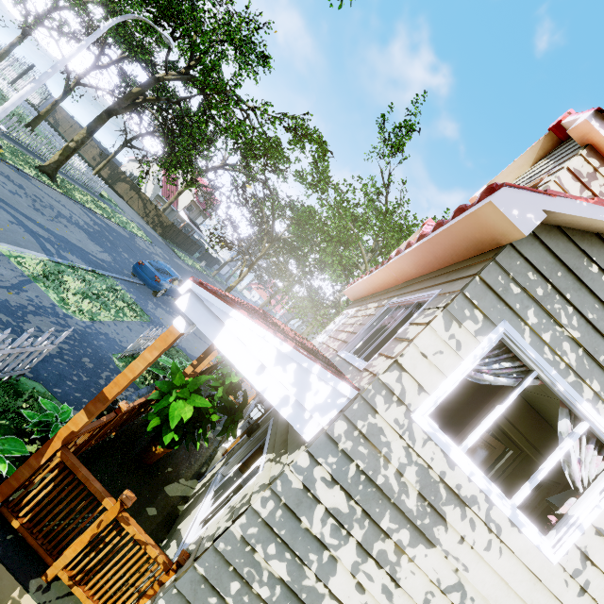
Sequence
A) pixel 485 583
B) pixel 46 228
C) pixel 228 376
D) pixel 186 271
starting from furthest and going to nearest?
pixel 186 271, pixel 46 228, pixel 228 376, pixel 485 583

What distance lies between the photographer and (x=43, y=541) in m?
3.02

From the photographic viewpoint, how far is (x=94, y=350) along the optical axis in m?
7.51

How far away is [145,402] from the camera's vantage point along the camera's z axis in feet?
17.0

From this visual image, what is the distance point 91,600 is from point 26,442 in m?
2.51

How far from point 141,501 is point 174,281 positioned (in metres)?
13.3

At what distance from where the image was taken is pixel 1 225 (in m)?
8.85

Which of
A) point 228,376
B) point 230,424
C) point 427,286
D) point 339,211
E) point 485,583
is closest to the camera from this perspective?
point 485,583

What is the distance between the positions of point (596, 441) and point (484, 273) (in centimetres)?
220

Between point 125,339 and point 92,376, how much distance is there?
276 cm

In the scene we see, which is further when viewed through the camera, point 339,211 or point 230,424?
point 339,211

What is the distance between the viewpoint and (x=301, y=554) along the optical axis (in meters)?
2.90

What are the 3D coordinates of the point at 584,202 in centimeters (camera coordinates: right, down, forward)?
(277, -98, 296)

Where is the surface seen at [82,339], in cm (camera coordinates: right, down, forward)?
(-542, 92, 746)

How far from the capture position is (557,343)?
313cm

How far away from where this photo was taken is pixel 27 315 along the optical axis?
21.5 ft

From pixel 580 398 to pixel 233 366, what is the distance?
6.70m

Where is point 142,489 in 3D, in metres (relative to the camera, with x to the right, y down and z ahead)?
(-2.52, 2.95, 4.75)

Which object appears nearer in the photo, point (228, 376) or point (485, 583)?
point (485, 583)

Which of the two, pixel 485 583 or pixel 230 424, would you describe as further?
pixel 230 424

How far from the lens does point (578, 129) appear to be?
149 inches

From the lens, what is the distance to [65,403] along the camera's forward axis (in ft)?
16.3

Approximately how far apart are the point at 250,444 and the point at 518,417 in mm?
5298
